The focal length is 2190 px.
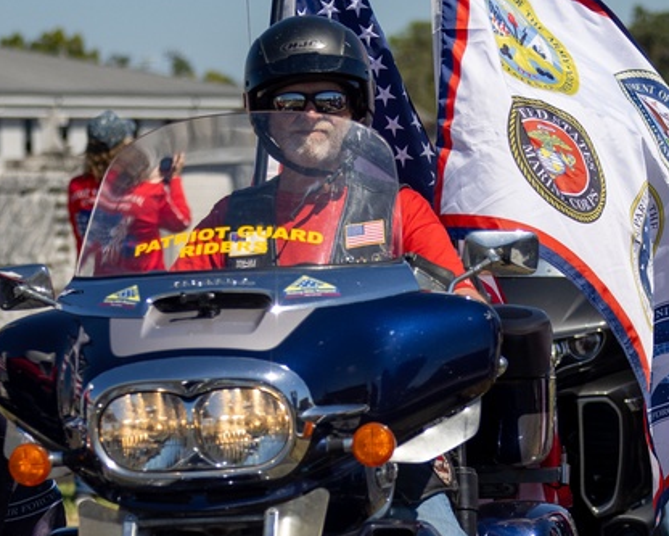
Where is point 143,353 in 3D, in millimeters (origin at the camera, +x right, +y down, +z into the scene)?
(-398, 178, 4572)

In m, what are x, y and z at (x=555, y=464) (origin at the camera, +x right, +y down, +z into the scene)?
(0.63, 0.56, 6.22)

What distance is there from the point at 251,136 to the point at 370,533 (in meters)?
1.12

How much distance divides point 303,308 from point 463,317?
0.37 meters

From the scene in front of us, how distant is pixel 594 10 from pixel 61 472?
3.65 metres

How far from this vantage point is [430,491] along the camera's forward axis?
199 inches

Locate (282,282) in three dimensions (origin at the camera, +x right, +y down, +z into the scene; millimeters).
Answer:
(-114, 32, 4778)

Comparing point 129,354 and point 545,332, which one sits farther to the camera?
point 545,332

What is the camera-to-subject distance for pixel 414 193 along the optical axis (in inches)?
212

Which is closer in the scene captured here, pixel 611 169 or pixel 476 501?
pixel 476 501

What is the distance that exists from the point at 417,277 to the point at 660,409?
2.42 meters

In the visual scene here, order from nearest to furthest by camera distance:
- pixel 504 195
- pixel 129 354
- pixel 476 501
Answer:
pixel 129 354
pixel 476 501
pixel 504 195

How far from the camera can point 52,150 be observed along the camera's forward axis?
133 feet

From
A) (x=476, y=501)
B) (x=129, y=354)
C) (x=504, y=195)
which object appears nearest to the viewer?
(x=129, y=354)

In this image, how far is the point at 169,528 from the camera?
4596 millimetres

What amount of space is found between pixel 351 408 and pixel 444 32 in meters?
3.12

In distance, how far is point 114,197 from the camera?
5138 mm

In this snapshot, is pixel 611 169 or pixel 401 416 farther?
pixel 611 169

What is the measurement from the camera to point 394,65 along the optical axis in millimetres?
7807

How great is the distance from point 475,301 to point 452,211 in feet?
7.56

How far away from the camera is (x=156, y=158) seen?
5302 millimetres

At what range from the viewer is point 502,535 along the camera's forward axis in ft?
18.0

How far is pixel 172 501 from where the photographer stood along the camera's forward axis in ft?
14.9
